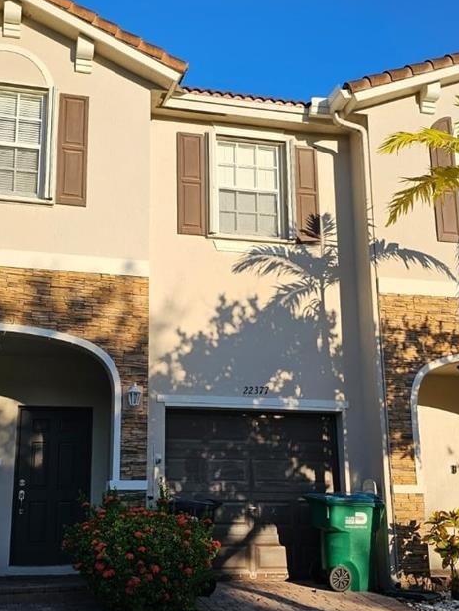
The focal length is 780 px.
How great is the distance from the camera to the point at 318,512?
10.4 m

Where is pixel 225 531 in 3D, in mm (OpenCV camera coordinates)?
(-59, 3002, 10375)

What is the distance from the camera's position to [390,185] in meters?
11.8

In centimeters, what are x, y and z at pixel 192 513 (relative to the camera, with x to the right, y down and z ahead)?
(-46, 255, 954)

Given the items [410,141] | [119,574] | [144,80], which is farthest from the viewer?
[144,80]

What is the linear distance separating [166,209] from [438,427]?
556 cm

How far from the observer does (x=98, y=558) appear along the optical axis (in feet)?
26.5

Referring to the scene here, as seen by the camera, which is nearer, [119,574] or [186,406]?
[119,574]

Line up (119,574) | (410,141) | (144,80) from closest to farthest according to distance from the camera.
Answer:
(119,574) → (410,141) → (144,80)

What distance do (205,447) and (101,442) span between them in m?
1.59

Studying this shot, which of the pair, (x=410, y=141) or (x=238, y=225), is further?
(x=238, y=225)

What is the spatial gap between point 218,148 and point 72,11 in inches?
113

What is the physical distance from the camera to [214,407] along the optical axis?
35.8 ft

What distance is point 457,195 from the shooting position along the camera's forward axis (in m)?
12.2

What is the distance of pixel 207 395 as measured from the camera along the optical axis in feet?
35.8

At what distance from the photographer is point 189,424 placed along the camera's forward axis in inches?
433

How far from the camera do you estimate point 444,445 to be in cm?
1261

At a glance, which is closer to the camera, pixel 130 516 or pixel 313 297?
pixel 130 516

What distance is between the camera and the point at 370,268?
11.4m

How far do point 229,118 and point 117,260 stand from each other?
306 centimetres

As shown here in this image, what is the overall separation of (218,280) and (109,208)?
1.92m

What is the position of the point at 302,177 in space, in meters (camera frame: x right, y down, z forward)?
(1.10, -1.94, 11.95)

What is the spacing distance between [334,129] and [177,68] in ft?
8.78
